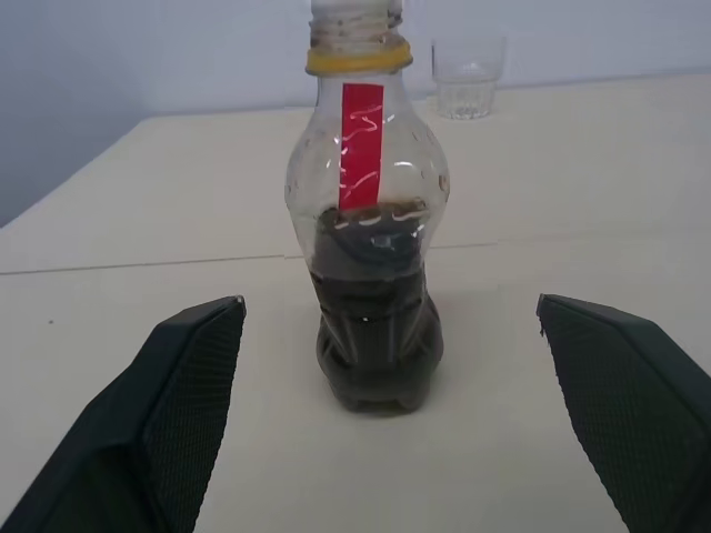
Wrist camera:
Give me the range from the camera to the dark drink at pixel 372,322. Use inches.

approximately 6 in

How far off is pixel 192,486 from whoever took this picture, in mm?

approximately 71 mm

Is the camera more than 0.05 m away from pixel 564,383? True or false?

true

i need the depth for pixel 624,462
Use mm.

approximately 72 mm

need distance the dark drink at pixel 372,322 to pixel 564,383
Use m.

approximately 0.08 m

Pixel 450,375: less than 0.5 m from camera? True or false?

true

